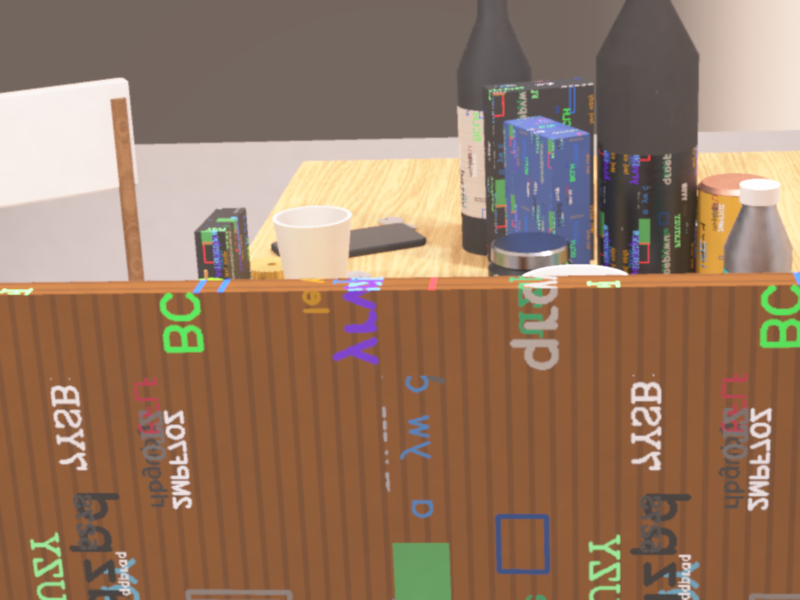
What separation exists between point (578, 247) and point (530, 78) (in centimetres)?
26.0

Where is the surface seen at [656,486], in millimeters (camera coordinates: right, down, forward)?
(131, 96, 810)

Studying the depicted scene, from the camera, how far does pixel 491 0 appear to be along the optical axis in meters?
1.552

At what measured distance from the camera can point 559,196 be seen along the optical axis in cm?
136.5

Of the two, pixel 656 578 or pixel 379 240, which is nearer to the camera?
pixel 656 578

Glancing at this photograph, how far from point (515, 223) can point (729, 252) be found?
10.53 inches

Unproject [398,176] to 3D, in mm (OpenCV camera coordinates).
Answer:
(-2, -152, 1942)

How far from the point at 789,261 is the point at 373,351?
1.694ft

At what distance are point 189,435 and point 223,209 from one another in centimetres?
69.1

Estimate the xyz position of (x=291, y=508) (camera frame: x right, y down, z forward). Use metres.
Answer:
(-0.057, 0.110, 0.834)

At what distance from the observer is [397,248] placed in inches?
64.78

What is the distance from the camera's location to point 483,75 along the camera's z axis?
155.5 centimetres

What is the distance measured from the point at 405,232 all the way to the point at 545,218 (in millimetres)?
324

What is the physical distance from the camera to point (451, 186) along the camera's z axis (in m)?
1.885

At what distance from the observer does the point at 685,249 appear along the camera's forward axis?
1.384 metres

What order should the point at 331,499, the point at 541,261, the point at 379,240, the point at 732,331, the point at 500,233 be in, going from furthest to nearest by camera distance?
the point at 379,240
the point at 500,233
the point at 541,261
the point at 331,499
the point at 732,331

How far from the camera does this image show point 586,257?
4.575ft

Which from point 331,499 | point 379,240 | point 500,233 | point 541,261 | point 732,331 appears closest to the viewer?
point 732,331

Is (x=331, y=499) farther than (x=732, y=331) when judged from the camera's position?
Yes

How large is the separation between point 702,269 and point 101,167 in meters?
1.525

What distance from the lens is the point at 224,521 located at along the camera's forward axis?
840 mm

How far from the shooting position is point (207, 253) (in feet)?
4.710

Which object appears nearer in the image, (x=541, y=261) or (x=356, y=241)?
(x=541, y=261)
